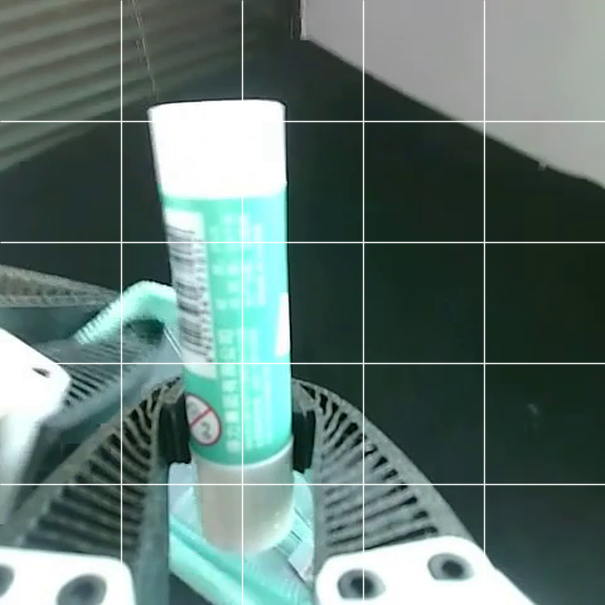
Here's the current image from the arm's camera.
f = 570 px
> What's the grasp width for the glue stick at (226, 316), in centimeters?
2.2 centimeters
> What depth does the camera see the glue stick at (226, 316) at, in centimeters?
10.7 centimeters
